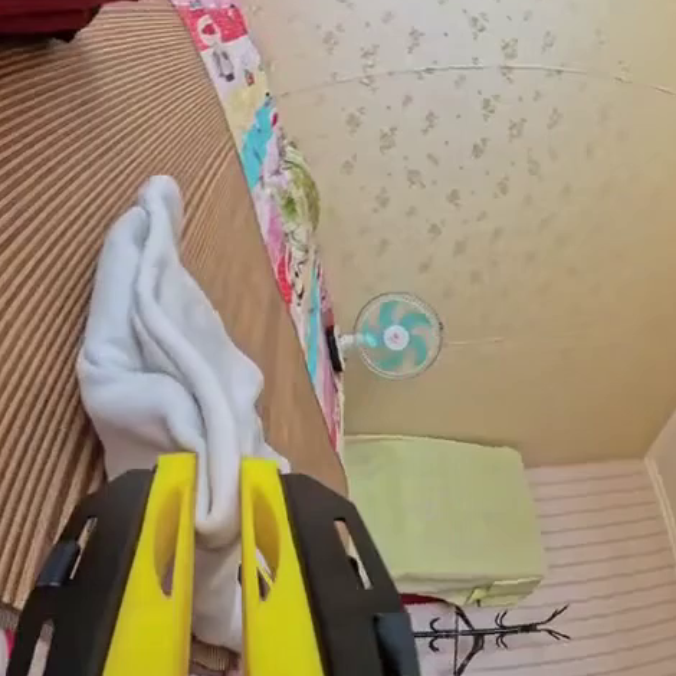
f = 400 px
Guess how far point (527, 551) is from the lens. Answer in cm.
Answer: 238.1cm
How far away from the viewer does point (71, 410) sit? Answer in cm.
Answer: 22.0cm
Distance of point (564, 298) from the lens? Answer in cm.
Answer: 215.3cm
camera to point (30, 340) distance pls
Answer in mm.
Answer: 199mm
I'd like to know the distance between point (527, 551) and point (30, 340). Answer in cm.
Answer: 296.6cm
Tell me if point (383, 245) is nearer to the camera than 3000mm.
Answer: yes
